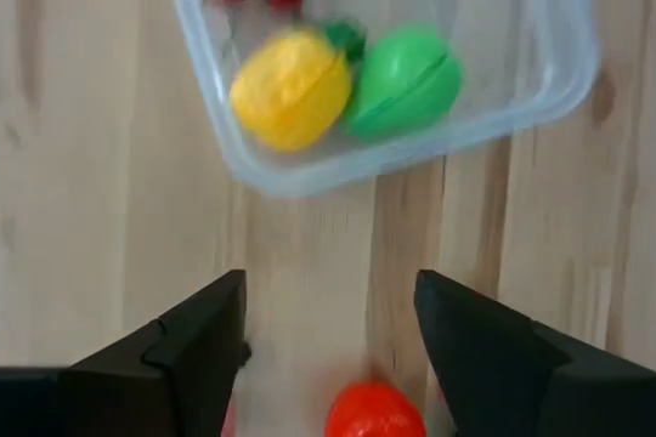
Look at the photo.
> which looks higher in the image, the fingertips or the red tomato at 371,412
the fingertips
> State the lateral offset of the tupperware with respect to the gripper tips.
right by 0.125 m
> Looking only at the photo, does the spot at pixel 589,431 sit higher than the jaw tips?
no
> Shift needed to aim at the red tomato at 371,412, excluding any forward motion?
right by 0.026 m and down by 0.111 m
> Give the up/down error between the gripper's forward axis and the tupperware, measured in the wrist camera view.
up by 0.078 m
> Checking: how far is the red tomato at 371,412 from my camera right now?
0.209 m
